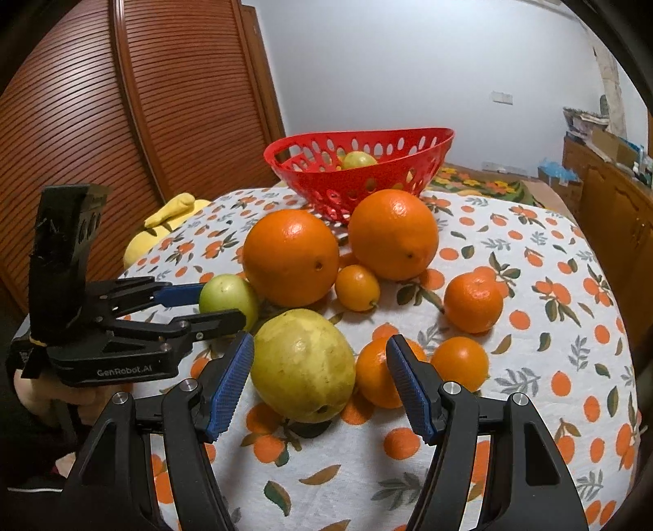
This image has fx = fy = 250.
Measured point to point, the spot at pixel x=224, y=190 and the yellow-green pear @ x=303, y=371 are 112.8 centimetres apart.
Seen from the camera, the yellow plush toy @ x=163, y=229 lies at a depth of 66.1 centimetres.
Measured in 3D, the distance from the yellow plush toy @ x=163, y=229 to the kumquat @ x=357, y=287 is 71.1 centimetres.
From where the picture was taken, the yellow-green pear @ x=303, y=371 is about 11.0 centimetres away.
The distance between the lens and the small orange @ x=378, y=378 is 12.3 centimetres.
